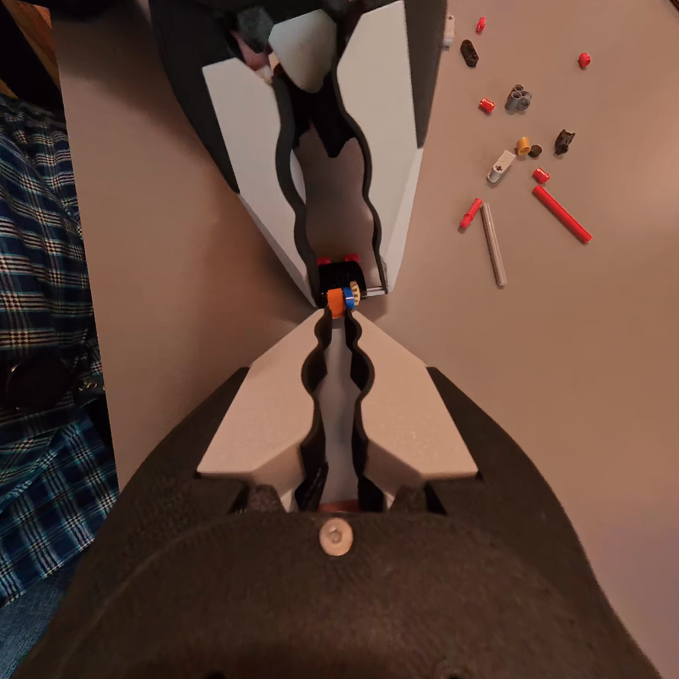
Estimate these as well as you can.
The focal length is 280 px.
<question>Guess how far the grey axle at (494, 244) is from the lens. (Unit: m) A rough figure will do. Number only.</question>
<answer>0.17</answer>
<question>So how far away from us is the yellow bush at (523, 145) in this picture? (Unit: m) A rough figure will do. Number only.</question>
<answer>0.19</answer>
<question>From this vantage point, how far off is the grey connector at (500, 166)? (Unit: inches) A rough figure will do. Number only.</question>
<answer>7</answer>
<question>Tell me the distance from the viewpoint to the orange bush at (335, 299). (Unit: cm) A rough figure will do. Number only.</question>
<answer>15</answer>
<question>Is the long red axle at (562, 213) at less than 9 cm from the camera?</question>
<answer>No</answer>
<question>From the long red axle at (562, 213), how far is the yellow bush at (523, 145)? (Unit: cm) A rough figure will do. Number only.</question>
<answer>5</answer>
